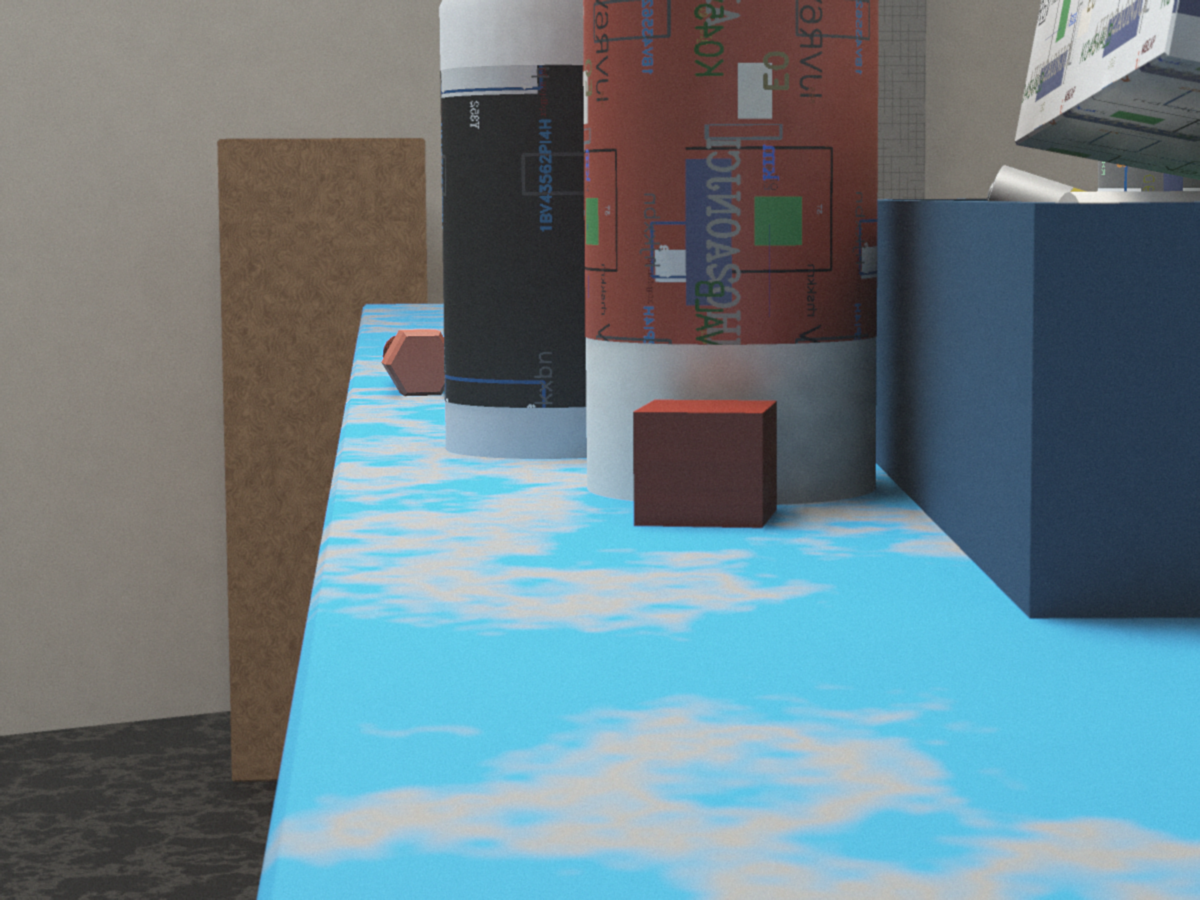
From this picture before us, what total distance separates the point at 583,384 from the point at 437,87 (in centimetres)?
350.6

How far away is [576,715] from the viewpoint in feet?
1.176

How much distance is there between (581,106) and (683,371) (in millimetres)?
132

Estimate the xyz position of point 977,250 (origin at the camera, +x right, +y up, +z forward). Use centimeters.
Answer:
(7.8, 4.1, 49.7)

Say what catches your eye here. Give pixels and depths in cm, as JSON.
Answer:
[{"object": "bolt", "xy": [416, 362], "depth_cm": 93.2}]

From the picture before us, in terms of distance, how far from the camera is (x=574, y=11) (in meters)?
0.696

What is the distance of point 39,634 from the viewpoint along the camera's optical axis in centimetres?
391.5

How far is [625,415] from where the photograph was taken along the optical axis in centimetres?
60.9

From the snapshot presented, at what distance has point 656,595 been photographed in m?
0.466

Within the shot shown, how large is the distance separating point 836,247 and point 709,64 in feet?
0.183

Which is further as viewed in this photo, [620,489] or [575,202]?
[575,202]

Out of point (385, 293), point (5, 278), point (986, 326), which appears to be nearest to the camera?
point (986, 326)

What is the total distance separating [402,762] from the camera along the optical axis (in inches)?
12.97

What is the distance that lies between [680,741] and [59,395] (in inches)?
144.26

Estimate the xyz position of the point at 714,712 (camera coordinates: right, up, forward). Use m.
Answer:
(0.017, -0.039, 0.360)

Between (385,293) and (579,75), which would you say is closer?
(579,75)

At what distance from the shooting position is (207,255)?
3.988 meters

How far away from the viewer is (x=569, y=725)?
0.352 m
